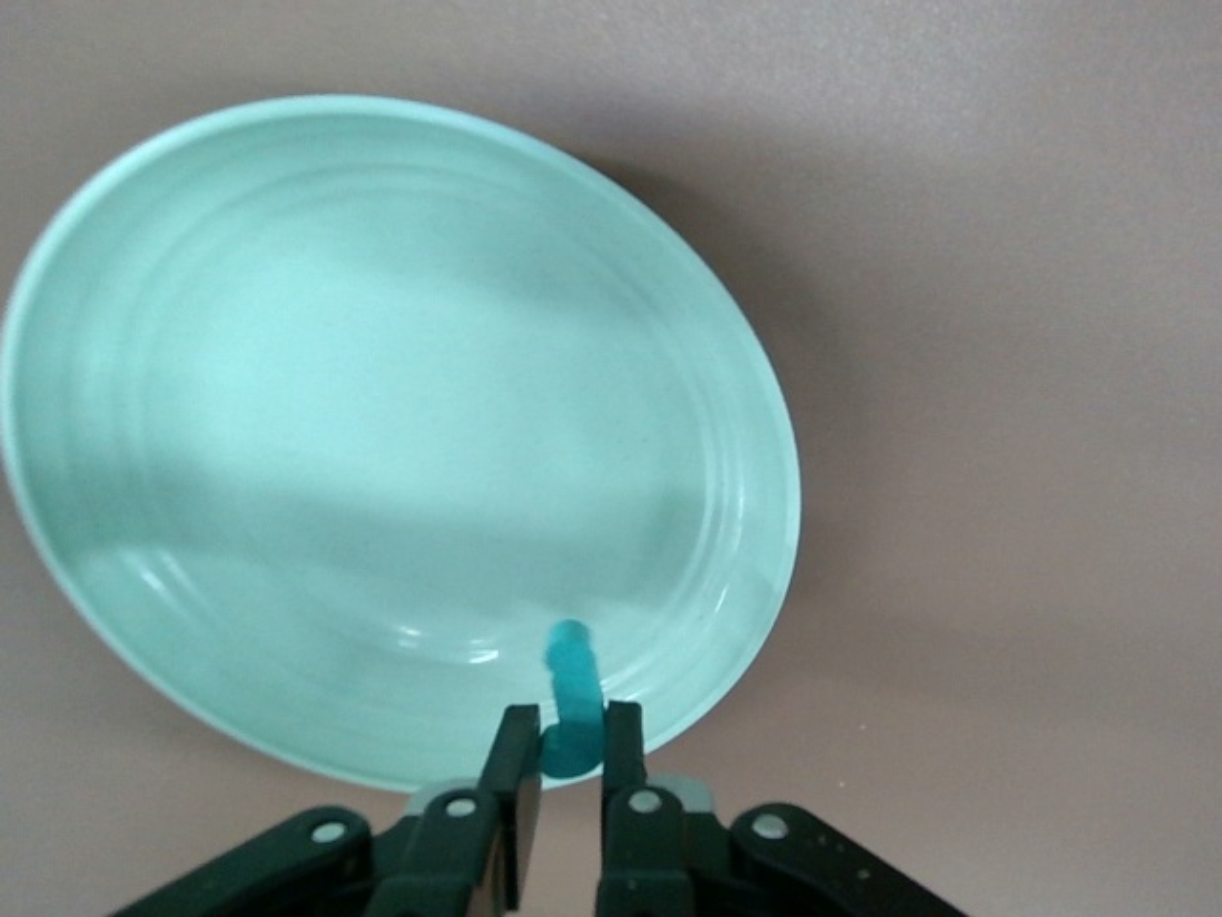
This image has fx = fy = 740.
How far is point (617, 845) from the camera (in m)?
0.105
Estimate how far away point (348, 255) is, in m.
0.177
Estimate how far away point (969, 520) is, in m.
0.212
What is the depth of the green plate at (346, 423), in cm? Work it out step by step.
True size ≈ 19.0 cm
Edges: (16, 502), (772, 371)
Apparent size = √((772 − 16)² + (502 − 371)²) = 767 px
Depth = focal length × true size ÷ apparent size = 740 × 19.0 ÷ 767 = 18.3 cm
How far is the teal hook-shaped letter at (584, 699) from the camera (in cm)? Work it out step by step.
True size ≈ 1.0 cm
Edges: (554, 698), (604, 700)
Apparent size = √((604 − 554)² + (700 − 698)²) = 50 px
Depth = focal length × true size ÷ apparent size = 740 × 1.0 ÷ 50 = 14.8 cm
